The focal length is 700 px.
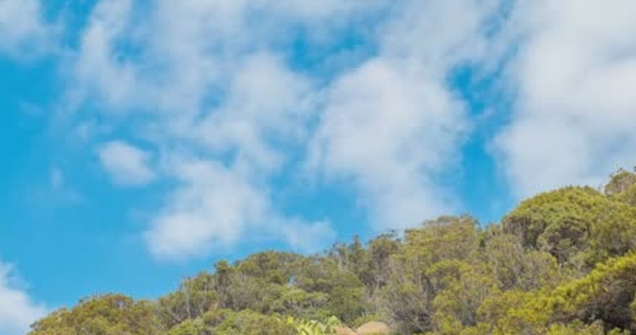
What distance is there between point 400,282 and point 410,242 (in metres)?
12.7

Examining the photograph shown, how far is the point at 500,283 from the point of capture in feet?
84.2

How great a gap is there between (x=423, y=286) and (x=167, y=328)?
1986 cm

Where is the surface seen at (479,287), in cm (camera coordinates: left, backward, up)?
(-550, -2390, -410)

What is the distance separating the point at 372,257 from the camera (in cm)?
5079

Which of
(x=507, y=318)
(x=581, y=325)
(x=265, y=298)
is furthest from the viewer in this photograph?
(x=265, y=298)

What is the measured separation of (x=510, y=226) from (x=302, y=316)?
41.6 feet

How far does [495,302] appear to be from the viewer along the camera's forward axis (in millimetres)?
21367

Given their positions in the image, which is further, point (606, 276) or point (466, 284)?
point (466, 284)

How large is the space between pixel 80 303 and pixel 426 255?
1581 centimetres

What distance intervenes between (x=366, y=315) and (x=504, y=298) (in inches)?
767

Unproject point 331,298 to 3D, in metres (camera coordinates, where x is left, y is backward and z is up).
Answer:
(-0.83, -42.40, -7.91)

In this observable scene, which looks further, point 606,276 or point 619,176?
point 619,176

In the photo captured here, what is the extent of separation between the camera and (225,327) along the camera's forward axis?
123 feet

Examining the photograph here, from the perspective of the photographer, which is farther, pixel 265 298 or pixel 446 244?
pixel 265 298

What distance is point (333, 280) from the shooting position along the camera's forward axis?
45.3m

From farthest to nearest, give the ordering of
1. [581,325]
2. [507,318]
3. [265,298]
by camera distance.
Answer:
[265,298] > [507,318] > [581,325]

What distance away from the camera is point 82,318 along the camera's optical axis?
30.0m

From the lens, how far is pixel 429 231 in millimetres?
40599

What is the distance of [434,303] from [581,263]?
203 inches

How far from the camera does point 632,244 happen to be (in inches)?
712

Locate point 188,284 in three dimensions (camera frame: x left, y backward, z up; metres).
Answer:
(8.33, -44.83, -7.55)

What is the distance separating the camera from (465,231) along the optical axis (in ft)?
111
